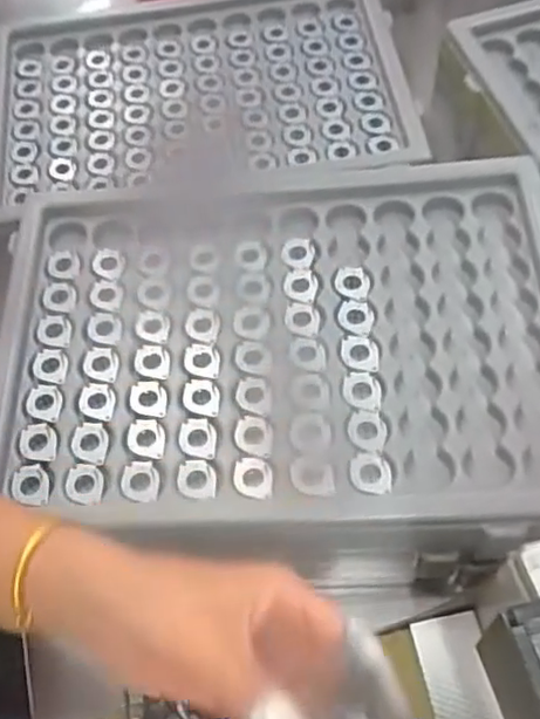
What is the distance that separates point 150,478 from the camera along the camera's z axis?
1.480ft

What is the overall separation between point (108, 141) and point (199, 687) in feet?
1.82

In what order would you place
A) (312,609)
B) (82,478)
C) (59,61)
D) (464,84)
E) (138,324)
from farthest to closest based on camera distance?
(59,61) → (464,84) → (138,324) → (82,478) → (312,609)

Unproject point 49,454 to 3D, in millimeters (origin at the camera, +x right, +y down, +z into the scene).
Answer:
(-145, 64, 461)

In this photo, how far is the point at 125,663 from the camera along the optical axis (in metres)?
0.28

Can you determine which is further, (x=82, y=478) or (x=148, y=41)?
(x=148, y=41)

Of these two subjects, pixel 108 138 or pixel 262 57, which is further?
pixel 262 57

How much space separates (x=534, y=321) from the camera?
508 mm

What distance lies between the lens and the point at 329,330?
510 millimetres

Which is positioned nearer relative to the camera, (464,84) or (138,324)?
(138,324)

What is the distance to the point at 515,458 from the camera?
0.45 meters

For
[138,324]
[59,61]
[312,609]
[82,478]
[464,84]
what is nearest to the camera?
[312,609]

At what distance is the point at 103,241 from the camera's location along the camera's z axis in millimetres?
559

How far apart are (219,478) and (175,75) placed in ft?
1.55

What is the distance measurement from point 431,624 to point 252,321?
0.23 meters

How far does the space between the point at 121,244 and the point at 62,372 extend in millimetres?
119

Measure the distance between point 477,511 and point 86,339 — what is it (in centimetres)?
28.7

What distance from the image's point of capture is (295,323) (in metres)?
0.51

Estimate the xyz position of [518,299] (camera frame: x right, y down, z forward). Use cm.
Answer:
(17.5, -4.0, 52.8)

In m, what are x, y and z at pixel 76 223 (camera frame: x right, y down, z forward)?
(-0.153, -0.104, 0.571)

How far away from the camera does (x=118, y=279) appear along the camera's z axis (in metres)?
0.54

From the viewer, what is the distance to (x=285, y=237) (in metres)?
0.56

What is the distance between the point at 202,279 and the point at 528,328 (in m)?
0.23
